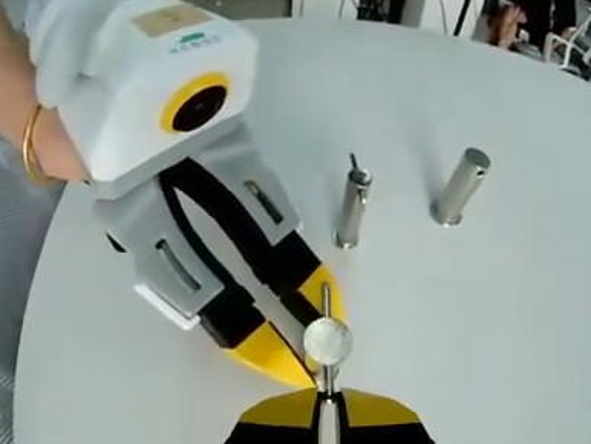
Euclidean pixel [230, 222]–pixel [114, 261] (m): 0.12
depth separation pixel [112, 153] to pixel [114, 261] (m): 0.12
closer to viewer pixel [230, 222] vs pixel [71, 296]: pixel [230, 222]
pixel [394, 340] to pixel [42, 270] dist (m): 0.27
